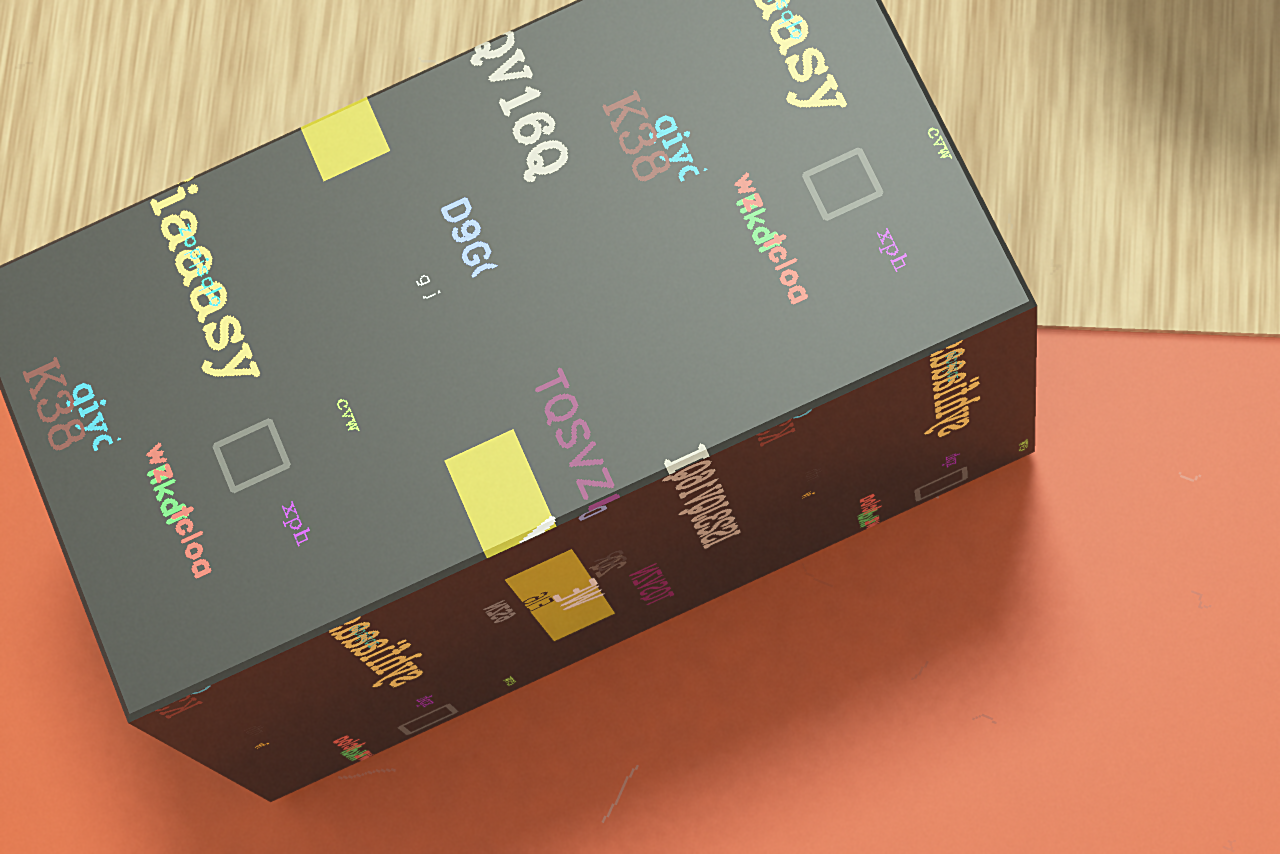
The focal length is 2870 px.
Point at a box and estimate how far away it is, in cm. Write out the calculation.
Pixel: (509, 369)
Opposite edges: (67, 564), (960, 155)
Span in the image = √((960 - 67)² + (564 - 155)²) = 982 px
Physical span ≈ 12.9 cm
Distance = focal length · physical span / span in the image = 2870 · 12.9 / 982 = 37.7 cm
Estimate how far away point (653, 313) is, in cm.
37.5
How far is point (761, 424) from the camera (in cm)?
37.0
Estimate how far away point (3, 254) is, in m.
0.472
